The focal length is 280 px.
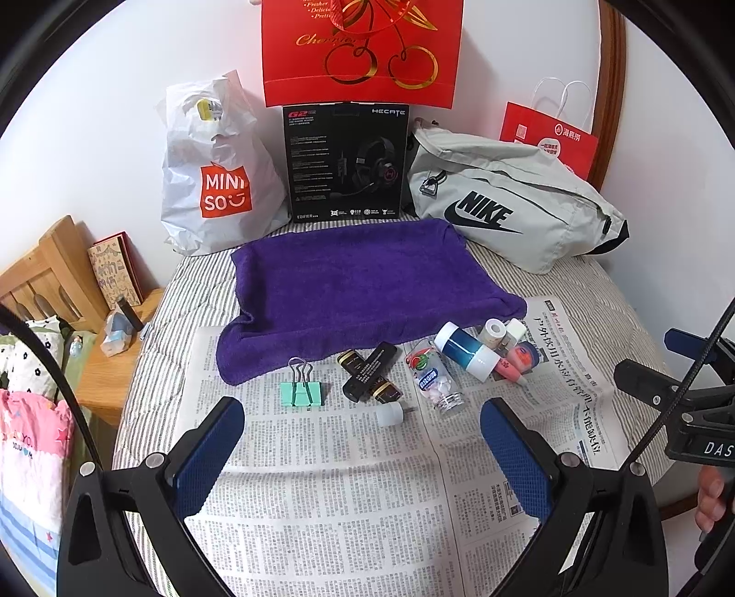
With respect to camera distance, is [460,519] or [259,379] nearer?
[460,519]

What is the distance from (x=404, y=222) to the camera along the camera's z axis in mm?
453

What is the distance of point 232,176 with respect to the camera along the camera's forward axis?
347 millimetres

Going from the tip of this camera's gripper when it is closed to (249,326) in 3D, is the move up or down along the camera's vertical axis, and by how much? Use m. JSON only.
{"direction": "up", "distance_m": 0.026}

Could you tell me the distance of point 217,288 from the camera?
39.7cm

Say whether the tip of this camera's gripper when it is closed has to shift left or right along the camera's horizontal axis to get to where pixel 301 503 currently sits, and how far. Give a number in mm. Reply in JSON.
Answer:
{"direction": "left", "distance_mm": 53}

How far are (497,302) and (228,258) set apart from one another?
434 mm

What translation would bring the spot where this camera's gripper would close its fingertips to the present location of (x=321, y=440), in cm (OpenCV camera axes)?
(-4.0, 8.2, 12.2)

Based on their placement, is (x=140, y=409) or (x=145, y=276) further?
(x=145, y=276)

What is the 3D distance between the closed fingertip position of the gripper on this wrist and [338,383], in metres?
0.174

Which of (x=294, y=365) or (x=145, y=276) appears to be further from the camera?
(x=145, y=276)

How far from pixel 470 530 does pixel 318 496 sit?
0.140 meters

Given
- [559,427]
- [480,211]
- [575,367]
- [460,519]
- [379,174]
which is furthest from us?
[379,174]

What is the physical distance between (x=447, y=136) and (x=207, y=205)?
413 millimetres

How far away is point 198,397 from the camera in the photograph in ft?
0.894

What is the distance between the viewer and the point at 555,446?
233mm

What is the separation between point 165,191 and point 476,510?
0.602m

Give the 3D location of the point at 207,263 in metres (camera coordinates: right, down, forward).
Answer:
(-0.276, -0.099, 0.438)

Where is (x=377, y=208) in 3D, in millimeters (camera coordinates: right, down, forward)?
(27, -212, 513)

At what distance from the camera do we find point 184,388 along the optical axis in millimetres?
278

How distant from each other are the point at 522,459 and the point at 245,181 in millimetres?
439

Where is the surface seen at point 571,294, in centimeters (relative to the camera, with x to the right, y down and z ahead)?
(37.4, -4.5, 40.6)

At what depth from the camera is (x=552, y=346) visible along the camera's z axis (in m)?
0.327

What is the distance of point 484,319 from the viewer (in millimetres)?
345

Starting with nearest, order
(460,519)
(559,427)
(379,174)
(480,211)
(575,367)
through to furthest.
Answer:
1. (460,519)
2. (559,427)
3. (575,367)
4. (480,211)
5. (379,174)

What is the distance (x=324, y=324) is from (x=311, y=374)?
0.224 feet

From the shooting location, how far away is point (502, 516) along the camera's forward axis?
191 mm
